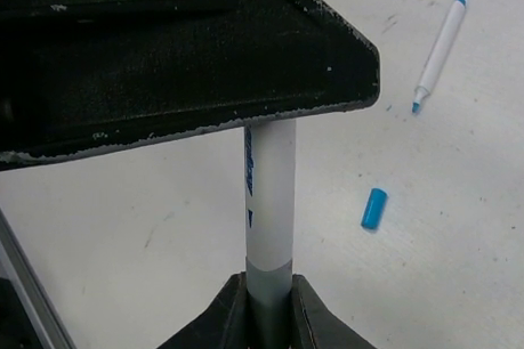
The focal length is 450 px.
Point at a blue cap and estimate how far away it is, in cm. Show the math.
Pixel: (379, 197)
Endpoints: (368, 228), (381, 189)
Span in pixels = sqrt((381 - 368)**2 + (228 - 189)**2) = 41 px
Actual span ~ 3.2 cm
Distance from the camera = focal length * actual span / span in pixels = 450 * 3.2 / 41 = 35.1 cm
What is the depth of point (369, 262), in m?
0.337
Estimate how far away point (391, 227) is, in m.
0.340
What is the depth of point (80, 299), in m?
0.435
